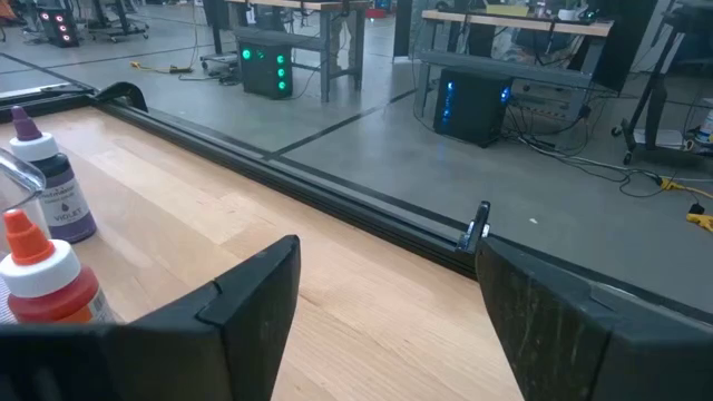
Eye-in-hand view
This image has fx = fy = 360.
How far from the camera would you say the surface at (x=530, y=108) is?
[1] 5.84 metres
[2] 2.90 metres
[2]
Could you check which is nearer to the camera, the surface at (x=85, y=232) or the surface at (x=345, y=35)?
[1] the surface at (x=85, y=232)
[2] the surface at (x=345, y=35)
[1]
Tell me how far into the scene the surface at (x=147, y=50) sits, measured from the camera.
[1] 4.70 metres
[2] 2.73 metres
[1]
How far does the camera sit from the surface at (x=381, y=276)?
[1] 0.29 metres
[2] 0.19 metres
[1]
does the surface at (x=374, y=88) sit further than 7 metres away from the lens
[1] Yes
[2] No
[2]
